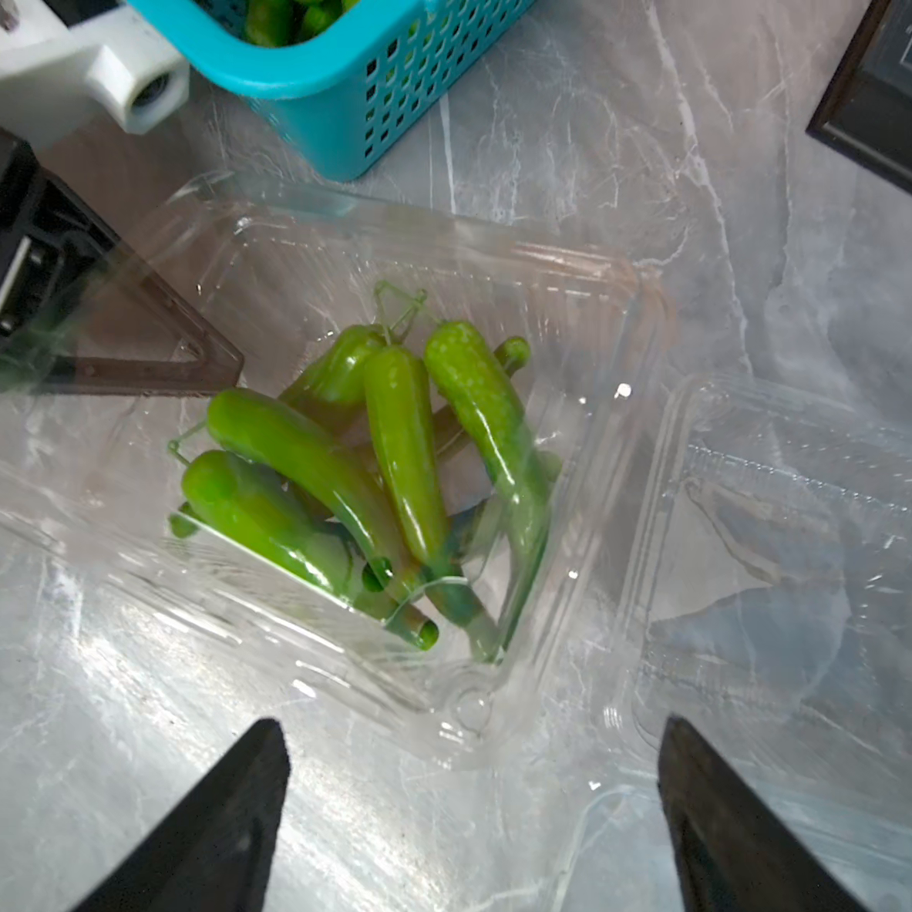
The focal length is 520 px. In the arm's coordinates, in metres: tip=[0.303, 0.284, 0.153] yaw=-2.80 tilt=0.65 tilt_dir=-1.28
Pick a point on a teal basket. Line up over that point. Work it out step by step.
Teal basket: at (358, 113)
Going straight down, the gripper lands at: (459, 637)
Offset right in the picture ≈ -0.044 m
Offset up in the picture ≈ 0.195 m
Picture right, in the arm's axes = (cos(yaw), sin(yaw)) = (cos(-2.80), sin(-2.80)) = (-0.942, -0.335)
Picture up, in the arm's axes = (-sin(yaw), cos(yaw)) = (0.335, -0.942)
Move = offset right · picture right + offset up · picture up = -0.044 · (-0.942, -0.335) + 0.195 · (0.335, -0.942) = (0.107, -0.169) m
New position = tip + move = (0.303, 0.284) + (0.107, -0.169) = (0.410, 0.115) m
Distance to move = √(0.107² + (-0.169)²) = 0.200 m
Lined up to begin with (within 0.02 m)? 0.200 ≥ 0.02, so no
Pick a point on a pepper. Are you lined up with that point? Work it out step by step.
Pepper: at (462, 364)
Going straight down, the gripper lands at: (459, 637)
Offset right in the picture ≈ -0.002 m
Offset up in the picture ≈ 0.093 m
Picture right, in the arm's axes = (cos(yaw), sin(yaw)) = (cos(-2.80), sin(-2.80)) = (-0.942, -0.335)
Picture up, in the arm's axes = (-sin(yaw), cos(yaw)) = (0.335, -0.942)
Move = offset right · picture right + offset up · picture up = -0.002 · (-0.942, -0.335) + 0.093 · (0.335, -0.942) = (0.033, -0.087) m
New position = tip + move = (0.303, 0.284) + (0.033, -0.087) = (0.336, 0.197) m
Distance to move = √(0.033² + (-0.087)²) = 0.093 m
Lined up (within 0.02 m)? 0.093 ≥ 0.02, so no
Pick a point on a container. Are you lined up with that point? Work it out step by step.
Container: at (271, 255)
Going straight down, the gripper lands at: (459, 637)
Offset right in the picture ≈ -0.094 m
Offset up in the picture ≈ 0.167 m
Picture right, in the arm's axes = (cos(yaw), sin(yaw)) = (cos(-2.80), sin(-2.80)) = (-0.942, -0.335)
Picture up, in the arm's axes = (-sin(yaw), cos(yaw)) = (0.335, -0.942)
Move = offset right · picture right + offset up · picture up = -0.094 · (-0.942, -0.335) + 0.167 · (0.335, -0.942) = (0.144, -0.126) m
New position = tip + move = (0.303, 0.284) + (0.144, -0.126) = (0.447, 0.158) m
Distance to move = √(0.144² + (-0.126)²) = 0.191 m
Lined up (within 0.02 m)? 0.191 ≥ 0.02, so no
